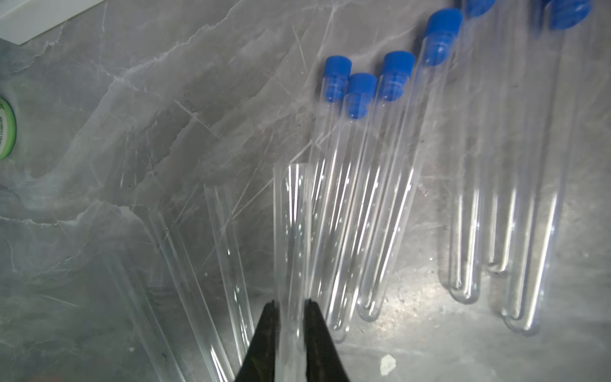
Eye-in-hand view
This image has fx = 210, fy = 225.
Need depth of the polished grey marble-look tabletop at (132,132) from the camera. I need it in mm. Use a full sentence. From where the picture was taken, the polished grey marble-look tabletop at (132,132) is about 176 mm away.
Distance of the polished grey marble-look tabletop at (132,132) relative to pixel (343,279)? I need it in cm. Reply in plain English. Straight-line distance, pixel (343,279) to the polished grey marble-look tabletop at (132,132): 19.7 cm.
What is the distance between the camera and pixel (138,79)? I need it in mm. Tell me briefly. The camera sees pixel (138,79) at a depth of 172 mm.
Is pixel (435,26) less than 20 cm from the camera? Yep.
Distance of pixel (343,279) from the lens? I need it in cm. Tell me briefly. The camera is separated from pixel (343,279) by 13.5 cm.
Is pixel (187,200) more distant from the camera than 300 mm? Nope.
